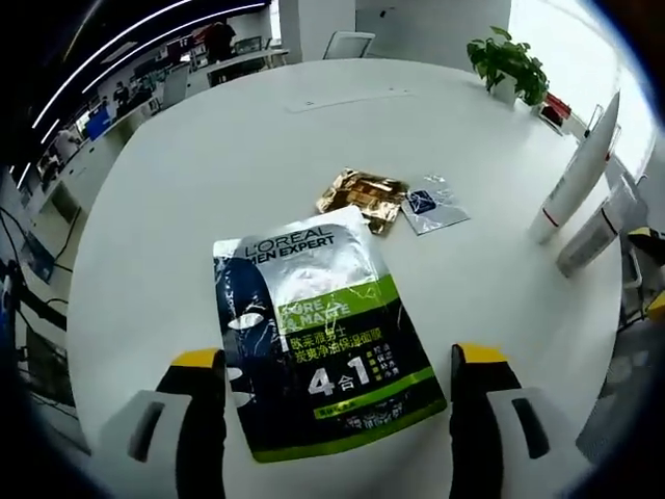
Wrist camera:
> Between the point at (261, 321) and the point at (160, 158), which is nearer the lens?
the point at (261, 321)
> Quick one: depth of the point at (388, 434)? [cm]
about 8.8 cm
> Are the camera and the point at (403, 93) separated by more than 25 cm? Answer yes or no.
yes
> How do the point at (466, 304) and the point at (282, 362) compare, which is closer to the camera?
the point at (282, 362)
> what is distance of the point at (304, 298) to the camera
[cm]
about 13.3 cm
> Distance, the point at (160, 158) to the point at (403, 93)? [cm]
about 50.3 cm
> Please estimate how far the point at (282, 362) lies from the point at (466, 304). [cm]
about 12.6 cm
